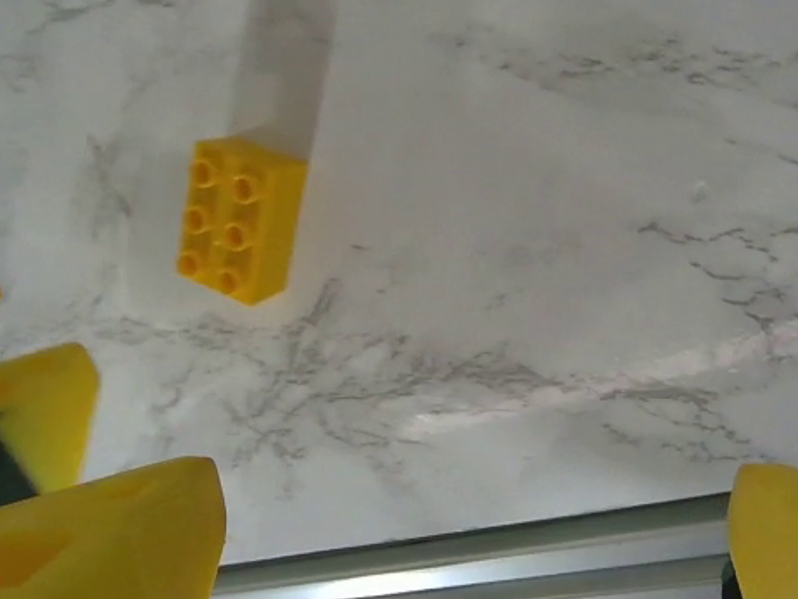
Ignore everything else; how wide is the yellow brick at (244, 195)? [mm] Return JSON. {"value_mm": 35}
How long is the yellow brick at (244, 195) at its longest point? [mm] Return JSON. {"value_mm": 50}
